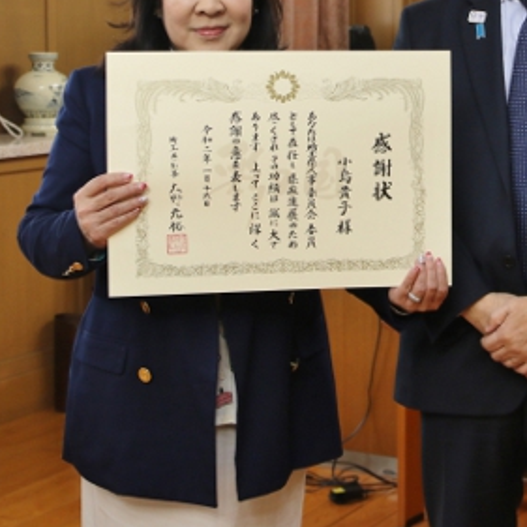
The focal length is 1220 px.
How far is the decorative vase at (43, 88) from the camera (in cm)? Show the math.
Edge pixels: (46, 51), (29, 135)
Physical size ≈ 33.7 cm
Size in pixels = √((46 − 29)² + (135 − 51)²) = 86 px
Depth = focal length × physical size ÷ size in pixels = 1220 × 33.7 ÷ 86 = 478.1 cm
